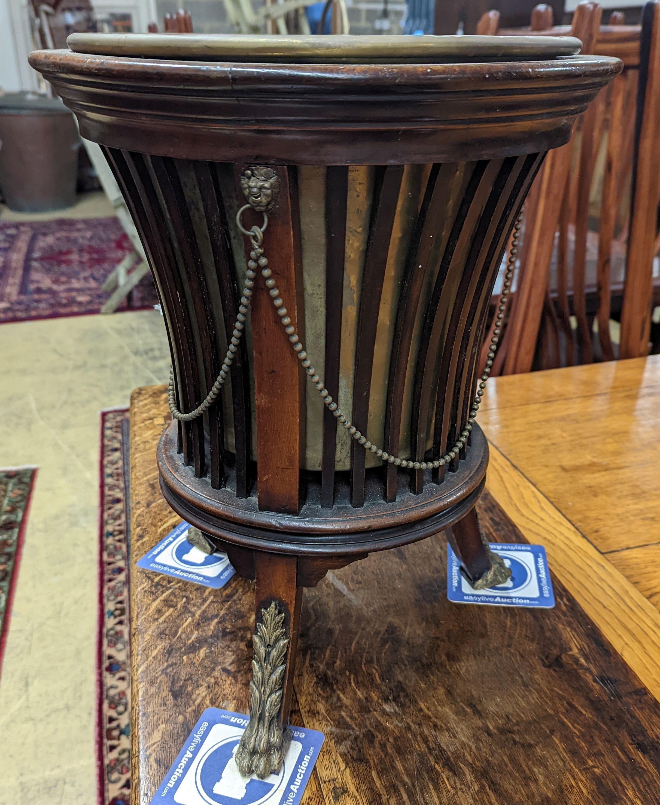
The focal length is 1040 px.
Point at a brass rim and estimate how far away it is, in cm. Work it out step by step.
Pixel: (324, 46)
Edge pixels: (67, 42), (578, 50)
Size in pixels = sqrt((578 - 67)**2 + (50 - 42)**2) = 511 px
Physical size ~ 30.6 cm
Distance = focal length * physical size / size in pixels = 1040 * 30.6 / 511 = 62.3 cm
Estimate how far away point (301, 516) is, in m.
0.734
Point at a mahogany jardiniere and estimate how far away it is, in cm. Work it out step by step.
Pixel: (324, 283)
Edge pixels: (278, 767), (335, 40)
Size in pixels = sqrt((335 - 278)**2 + (767 - 40)**2) = 729 px
Physical size ~ 47.9 cm
Distance = focal length * physical size / size in pixels = 1040 * 47.9 / 729 = 68.3 cm
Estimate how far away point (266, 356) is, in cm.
68.8
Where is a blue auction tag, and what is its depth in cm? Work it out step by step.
Pixel: (512, 590)
Edge pixels: (447, 582), (549, 576)
Size in pixels = sqrt((549 - 447)**2 + (582 - 576)**2) = 102 px
Physical size ~ 9.4 cm
Distance = focal length * physical size / size in pixels = 1040 * 9.4 / 102 = 95.8 cm
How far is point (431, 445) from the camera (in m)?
0.780
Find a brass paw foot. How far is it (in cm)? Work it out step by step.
Pixel: (265, 700)
Edge pixels: (261, 778), (274, 601)
Size in pixels = sqrt((274 - 261)**2 + (778 - 601)**2) = 177 px
Physical size ~ 13.1 cm
Distance = focal length * physical size / size in pixels = 1040 * 13.1 / 177 = 77.0 cm
